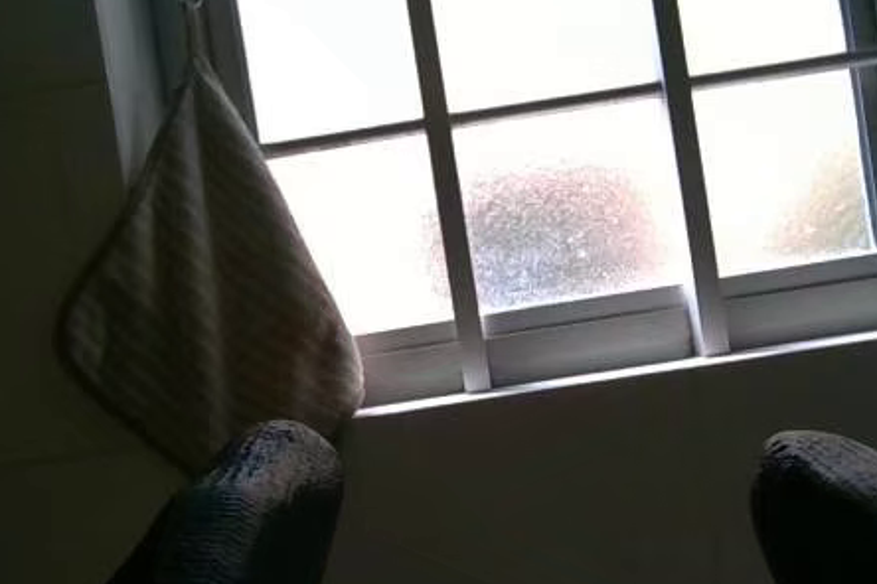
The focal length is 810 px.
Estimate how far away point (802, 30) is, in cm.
61.0
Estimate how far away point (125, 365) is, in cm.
50.9
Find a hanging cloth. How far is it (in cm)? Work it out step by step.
Location: (208, 322)
Endpoints: (60, 342), (297, 226)
Size in the image = sqrt((297 - 60)^2 + (342 - 226)^2) = 264 px
True size: about 16.8 cm
Depth = focal length * true size / size in the image = 810 * 16.8 / 264 = 51.5 cm
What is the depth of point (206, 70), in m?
0.578
